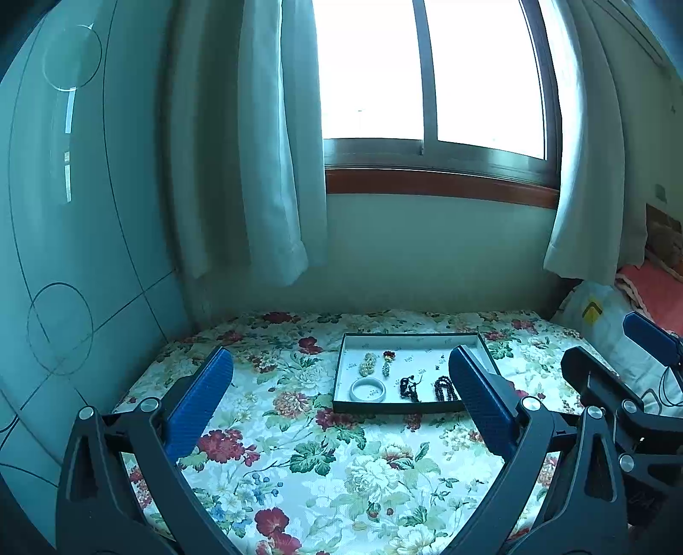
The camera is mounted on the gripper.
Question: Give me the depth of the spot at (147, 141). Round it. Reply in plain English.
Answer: The spot at (147, 141) lies at roughly 53cm from the camera.

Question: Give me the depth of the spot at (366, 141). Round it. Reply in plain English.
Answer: The spot at (366, 141) lies at roughly 78cm from the camera.

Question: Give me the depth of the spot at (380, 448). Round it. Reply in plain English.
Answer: The spot at (380, 448) lies at roughly 35cm from the camera.

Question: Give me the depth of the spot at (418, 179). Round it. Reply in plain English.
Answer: The spot at (418, 179) lies at roughly 68cm from the camera.

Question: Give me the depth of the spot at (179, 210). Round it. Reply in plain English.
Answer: The spot at (179, 210) lies at roughly 59cm from the camera.

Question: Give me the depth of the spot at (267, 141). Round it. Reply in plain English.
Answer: The spot at (267, 141) lies at roughly 48cm from the camera.

